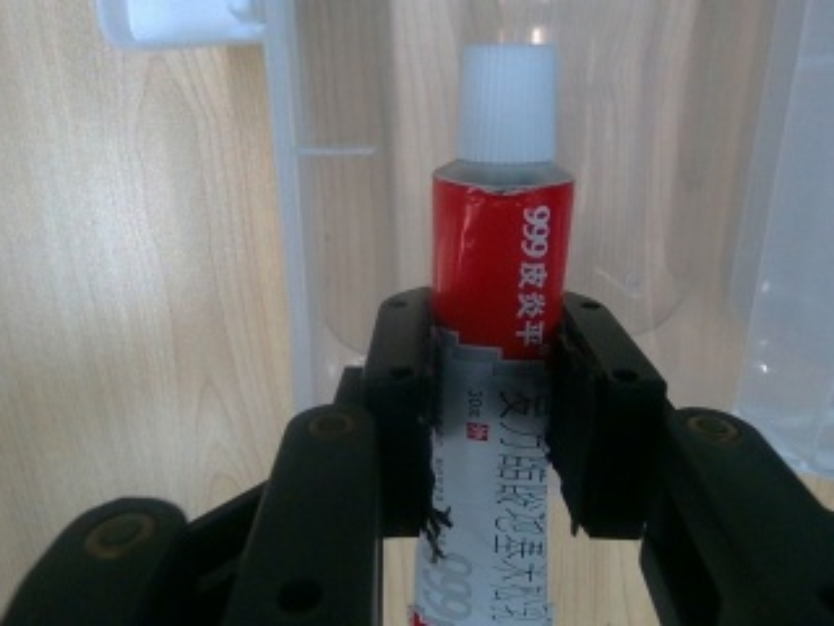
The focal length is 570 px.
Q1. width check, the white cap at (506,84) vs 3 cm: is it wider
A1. Nope

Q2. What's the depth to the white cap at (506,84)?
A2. About 82 mm

